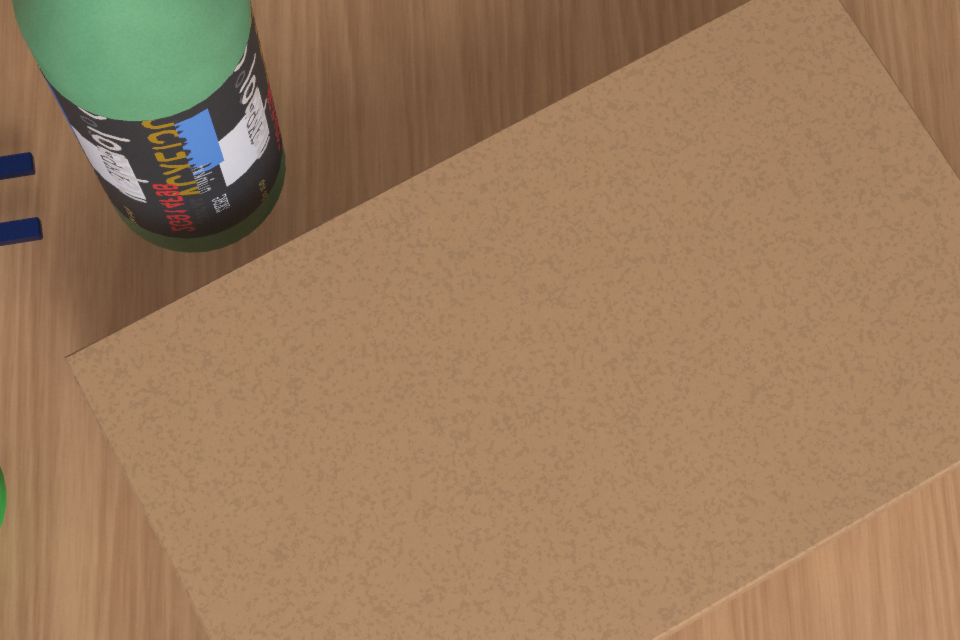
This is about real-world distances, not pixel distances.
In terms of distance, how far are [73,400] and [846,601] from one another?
0.810 ft

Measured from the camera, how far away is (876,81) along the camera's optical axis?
53.3 centimetres

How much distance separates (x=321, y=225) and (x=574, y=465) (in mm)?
102

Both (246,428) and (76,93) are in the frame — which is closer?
(76,93)

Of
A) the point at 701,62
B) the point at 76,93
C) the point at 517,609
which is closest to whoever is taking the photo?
the point at 76,93

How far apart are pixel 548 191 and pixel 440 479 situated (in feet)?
0.300

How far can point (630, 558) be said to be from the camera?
49.2cm

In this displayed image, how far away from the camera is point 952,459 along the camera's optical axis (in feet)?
1.647

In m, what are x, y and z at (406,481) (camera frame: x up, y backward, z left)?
(-0.045, -0.496, 0.021)

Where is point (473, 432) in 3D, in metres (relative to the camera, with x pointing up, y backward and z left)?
(-0.032, -0.501, 0.002)

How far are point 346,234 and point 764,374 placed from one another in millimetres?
127

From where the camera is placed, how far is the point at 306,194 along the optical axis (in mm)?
572

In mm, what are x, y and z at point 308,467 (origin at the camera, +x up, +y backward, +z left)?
(-41, -497, 48)

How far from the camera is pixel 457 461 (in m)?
0.498

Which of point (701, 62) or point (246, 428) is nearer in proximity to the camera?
point (246, 428)

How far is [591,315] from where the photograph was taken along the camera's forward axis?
0.511 meters

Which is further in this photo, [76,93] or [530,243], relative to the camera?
[530,243]

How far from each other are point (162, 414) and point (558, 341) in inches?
4.51

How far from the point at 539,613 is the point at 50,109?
23.4 centimetres

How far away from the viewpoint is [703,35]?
1.756ft

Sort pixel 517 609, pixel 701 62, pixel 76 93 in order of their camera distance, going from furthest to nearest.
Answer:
pixel 701 62
pixel 517 609
pixel 76 93

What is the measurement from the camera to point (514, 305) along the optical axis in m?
0.511

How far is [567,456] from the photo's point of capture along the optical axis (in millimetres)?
499
